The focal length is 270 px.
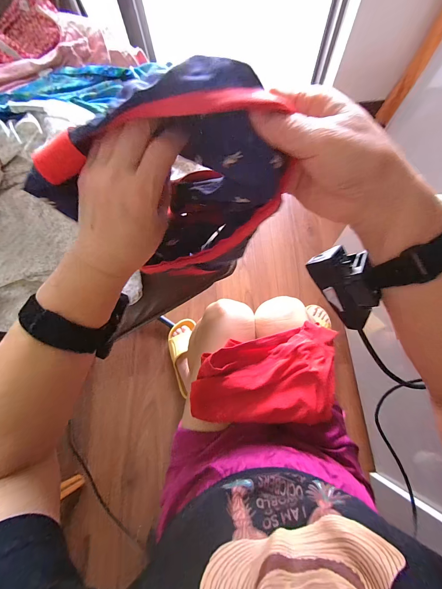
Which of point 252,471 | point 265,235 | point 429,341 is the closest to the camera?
point 429,341

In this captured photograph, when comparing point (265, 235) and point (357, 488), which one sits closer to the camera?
point (357, 488)

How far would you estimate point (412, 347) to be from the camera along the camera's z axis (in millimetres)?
234

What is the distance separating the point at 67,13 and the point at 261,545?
88.9 centimetres

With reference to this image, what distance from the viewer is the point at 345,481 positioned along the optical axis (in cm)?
39.0

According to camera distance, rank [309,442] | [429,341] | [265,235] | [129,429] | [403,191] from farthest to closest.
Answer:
[265,235] > [129,429] > [309,442] > [429,341] > [403,191]

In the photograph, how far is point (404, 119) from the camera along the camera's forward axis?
94.8 centimetres

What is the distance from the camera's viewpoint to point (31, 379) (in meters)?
0.213

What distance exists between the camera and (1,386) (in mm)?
203

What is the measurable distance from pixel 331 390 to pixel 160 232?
1.132 ft

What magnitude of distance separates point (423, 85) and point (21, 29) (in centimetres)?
111.5

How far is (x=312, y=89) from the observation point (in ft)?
3.746

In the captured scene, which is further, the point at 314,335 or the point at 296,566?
the point at 314,335

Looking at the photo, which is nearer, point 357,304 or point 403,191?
point 403,191

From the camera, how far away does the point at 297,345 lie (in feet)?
1.421

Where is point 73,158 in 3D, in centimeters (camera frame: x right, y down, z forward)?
(-11.3, -10.4, 20.5)

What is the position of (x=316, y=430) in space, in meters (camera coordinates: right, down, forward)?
(0.159, 0.225, 0.440)

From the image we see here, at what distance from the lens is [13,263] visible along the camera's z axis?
431 mm

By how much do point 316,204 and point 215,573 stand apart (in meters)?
0.322

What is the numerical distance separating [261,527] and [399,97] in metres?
1.420

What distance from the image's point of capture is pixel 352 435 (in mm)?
762

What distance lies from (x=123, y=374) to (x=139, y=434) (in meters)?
0.188

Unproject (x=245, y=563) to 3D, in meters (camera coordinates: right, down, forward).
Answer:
(0.022, 0.241, 0.238)
